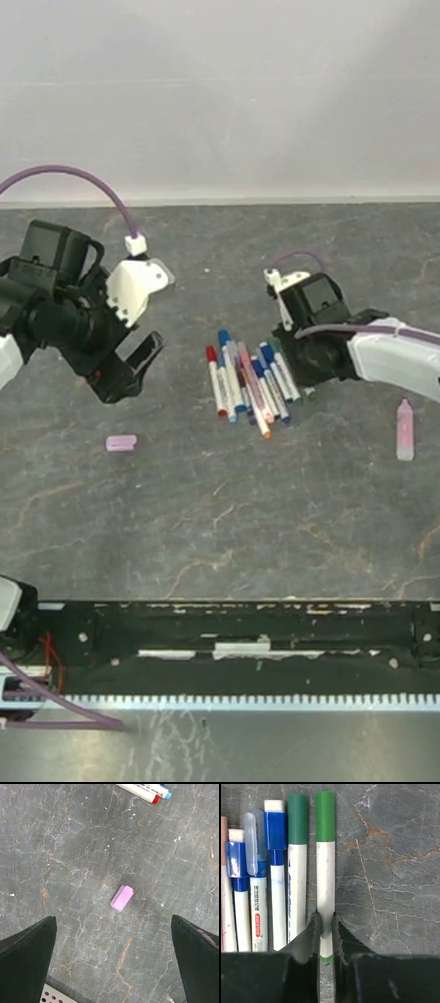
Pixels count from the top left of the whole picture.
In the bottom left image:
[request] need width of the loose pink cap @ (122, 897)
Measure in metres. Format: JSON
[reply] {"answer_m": 0.024}
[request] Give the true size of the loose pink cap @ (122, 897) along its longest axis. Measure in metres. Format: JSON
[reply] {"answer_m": 0.044}
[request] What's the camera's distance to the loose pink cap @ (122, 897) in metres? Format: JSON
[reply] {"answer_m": 0.314}
